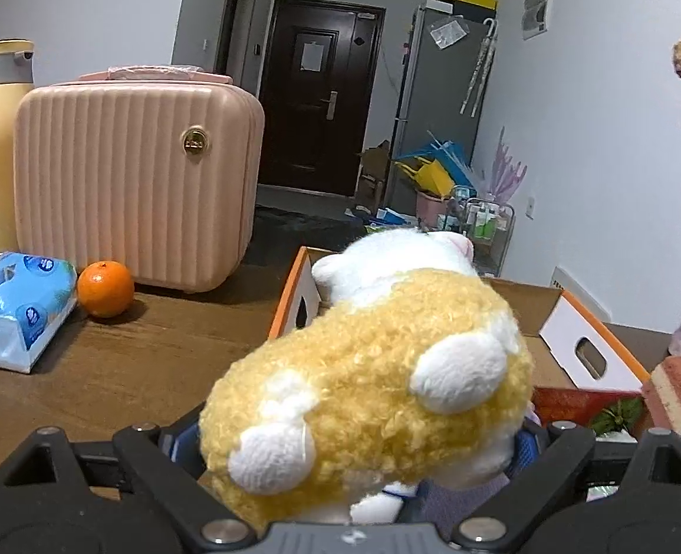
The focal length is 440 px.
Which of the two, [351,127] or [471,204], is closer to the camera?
[471,204]

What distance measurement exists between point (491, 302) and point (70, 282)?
419 millimetres

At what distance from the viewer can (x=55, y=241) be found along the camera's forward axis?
1.487ft

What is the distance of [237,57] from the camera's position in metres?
3.636

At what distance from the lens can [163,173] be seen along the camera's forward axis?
0.427 metres

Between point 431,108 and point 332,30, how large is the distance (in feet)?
7.018

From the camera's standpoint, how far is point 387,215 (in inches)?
114.99

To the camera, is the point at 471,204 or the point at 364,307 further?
the point at 471,204

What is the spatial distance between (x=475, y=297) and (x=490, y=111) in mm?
2817

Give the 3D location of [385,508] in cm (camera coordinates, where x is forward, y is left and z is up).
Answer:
(19.4, -2.2, -11.3)

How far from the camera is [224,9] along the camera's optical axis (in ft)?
9.581

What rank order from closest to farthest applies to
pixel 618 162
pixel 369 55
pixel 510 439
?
pixel 510 439 → pixel 618 162 → pixel 369 55

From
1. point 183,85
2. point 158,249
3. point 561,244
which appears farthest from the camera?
point 561,244

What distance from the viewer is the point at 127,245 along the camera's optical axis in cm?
45.5

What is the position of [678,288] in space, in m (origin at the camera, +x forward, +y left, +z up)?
(0.812, -0.792, -0.019)

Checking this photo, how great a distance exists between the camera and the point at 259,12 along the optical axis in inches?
148.61

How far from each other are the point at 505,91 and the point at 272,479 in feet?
8.845

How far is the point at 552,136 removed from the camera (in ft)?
5.416

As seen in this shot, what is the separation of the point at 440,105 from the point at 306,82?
212.0 centimetres

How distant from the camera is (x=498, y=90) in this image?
8.003 feet

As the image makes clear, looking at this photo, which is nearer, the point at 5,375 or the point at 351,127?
the point at 5,375

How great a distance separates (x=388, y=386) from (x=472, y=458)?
30 mm

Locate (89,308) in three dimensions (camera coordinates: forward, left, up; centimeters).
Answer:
(39.6, 25.5, -3.0)
